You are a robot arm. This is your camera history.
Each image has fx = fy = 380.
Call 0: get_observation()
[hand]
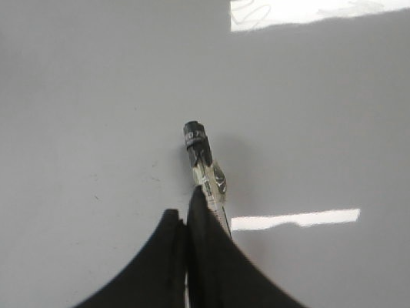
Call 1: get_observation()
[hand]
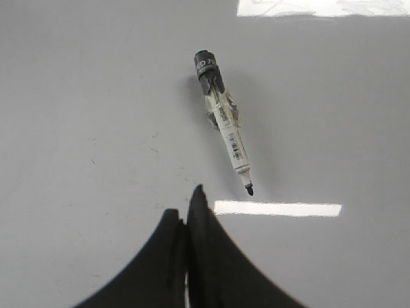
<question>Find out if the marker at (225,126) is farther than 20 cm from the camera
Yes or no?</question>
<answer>Yes</answer>
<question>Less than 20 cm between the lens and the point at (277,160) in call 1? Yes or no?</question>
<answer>No</answer>
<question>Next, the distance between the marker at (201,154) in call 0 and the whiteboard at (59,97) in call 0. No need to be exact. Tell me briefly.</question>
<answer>The distance is about 19 cm.</answer>
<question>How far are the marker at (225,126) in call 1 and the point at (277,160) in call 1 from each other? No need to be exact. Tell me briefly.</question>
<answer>I'd say 6 cm.</answer>
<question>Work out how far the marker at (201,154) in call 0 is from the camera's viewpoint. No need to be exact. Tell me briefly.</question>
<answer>The camera is 27 cm from the marker at (201,154) in call 0.</answer>
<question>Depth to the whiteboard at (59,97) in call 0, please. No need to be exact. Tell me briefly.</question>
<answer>About 37 cm.</answer>
